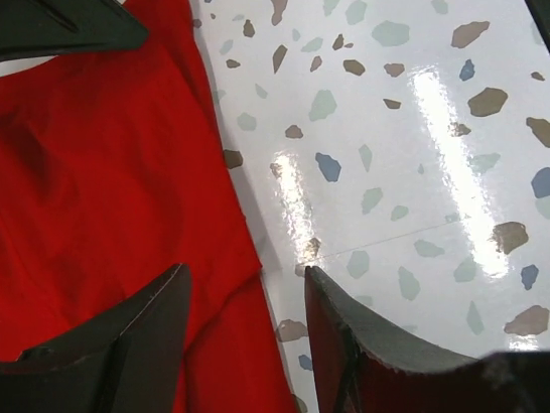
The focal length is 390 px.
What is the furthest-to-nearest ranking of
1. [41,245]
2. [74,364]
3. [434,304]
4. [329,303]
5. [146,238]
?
1. [41,245]
2. [146,238]
3. [434,304]
4. [329,303]
5. [74,364]

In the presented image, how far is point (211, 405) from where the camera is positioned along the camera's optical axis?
219 millimetres

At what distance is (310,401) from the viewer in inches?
8.15

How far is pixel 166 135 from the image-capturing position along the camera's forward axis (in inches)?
9.76

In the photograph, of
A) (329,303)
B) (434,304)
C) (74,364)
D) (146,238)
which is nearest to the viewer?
(74,364)

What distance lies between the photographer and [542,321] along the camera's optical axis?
18.3 centimetres

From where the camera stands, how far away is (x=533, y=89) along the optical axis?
0.200 metres

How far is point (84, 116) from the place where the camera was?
25.4 cm

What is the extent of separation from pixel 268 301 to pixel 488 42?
18.4cm

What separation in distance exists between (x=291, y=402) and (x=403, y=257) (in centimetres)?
9.7

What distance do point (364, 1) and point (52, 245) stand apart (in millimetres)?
256

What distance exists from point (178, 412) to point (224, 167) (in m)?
0.143

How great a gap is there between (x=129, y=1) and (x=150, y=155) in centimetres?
11.4

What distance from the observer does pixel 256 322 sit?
217mm

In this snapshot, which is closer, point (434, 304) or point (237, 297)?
point (434, 304)

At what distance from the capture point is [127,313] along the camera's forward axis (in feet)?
0.311

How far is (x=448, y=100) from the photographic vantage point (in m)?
0.211

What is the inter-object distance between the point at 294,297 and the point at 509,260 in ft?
0.359

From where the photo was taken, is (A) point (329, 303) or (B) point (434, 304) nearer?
(A) point (329, 303)

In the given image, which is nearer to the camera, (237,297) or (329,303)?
(329,303)

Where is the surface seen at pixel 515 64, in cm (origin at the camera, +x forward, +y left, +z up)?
(20.4, -12.5, 7.3)

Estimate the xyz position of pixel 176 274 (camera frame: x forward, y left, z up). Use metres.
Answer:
(0.128, 0.032, -0.022)

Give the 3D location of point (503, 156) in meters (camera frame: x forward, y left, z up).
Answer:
(0.199, -0.115, 0.025)
